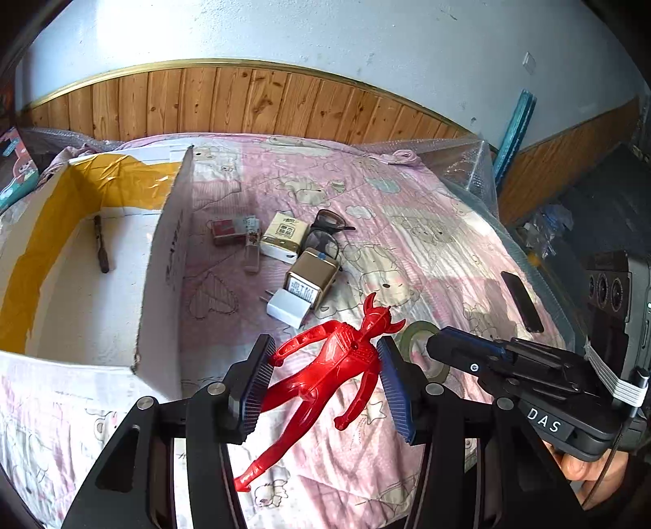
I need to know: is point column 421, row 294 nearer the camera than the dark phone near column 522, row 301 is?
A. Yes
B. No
A. Yes
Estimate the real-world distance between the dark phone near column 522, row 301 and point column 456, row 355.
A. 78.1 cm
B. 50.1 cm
B. 50.1 cm
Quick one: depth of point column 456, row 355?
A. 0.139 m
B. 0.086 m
A. 0.139 m
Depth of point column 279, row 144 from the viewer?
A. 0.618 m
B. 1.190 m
A. 0.618 m
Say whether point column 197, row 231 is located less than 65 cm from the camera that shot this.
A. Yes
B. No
A. Yes
